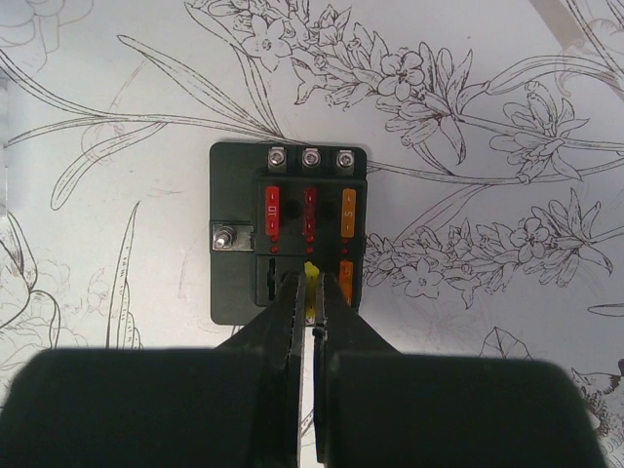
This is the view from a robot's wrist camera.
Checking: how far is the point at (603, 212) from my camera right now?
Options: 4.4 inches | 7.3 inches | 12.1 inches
7.3 inches
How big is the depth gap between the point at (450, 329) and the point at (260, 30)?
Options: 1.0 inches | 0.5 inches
1.0 inches
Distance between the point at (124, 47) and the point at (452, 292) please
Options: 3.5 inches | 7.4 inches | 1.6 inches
7.4 inches
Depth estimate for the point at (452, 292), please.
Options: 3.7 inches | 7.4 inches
7.4 inches
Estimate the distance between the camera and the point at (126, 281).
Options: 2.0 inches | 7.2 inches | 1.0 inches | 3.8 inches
7.2 inches
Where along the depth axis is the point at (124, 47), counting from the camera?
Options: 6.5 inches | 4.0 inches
6.5 inches
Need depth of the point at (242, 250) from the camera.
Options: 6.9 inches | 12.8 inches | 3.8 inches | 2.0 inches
6.9 inches
